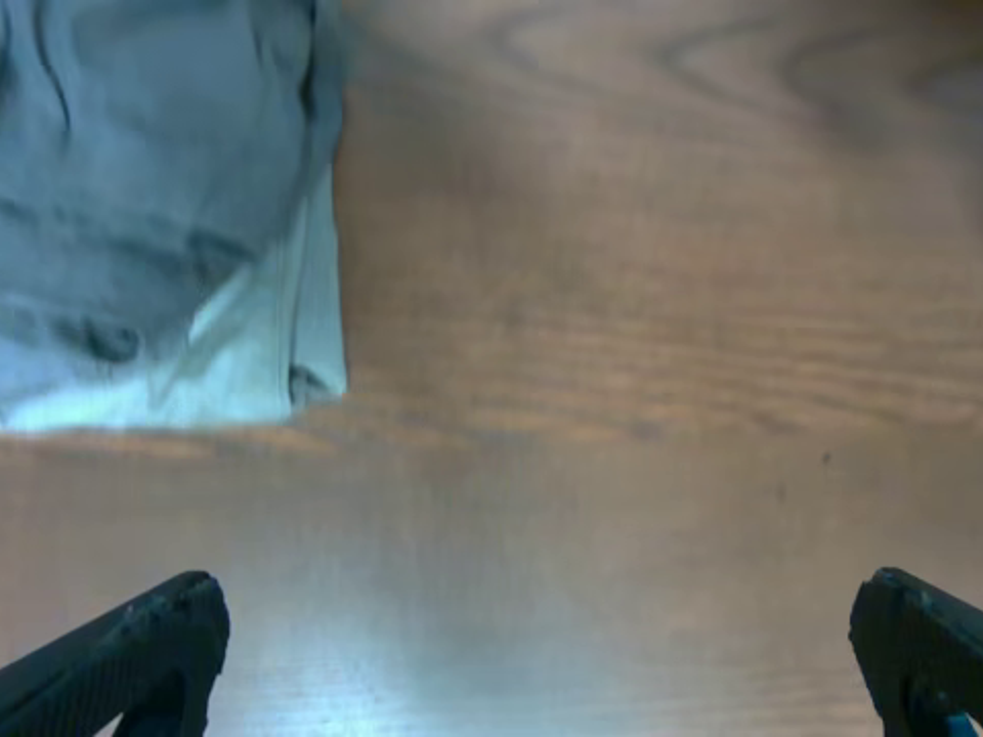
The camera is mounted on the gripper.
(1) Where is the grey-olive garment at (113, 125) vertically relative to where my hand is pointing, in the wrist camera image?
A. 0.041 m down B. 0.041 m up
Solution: B.
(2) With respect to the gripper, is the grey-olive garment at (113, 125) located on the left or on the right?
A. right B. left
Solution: B.
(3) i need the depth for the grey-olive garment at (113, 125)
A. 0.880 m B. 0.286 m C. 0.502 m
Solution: B.
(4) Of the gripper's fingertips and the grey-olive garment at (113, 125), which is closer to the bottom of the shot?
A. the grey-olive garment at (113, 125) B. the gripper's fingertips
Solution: B.
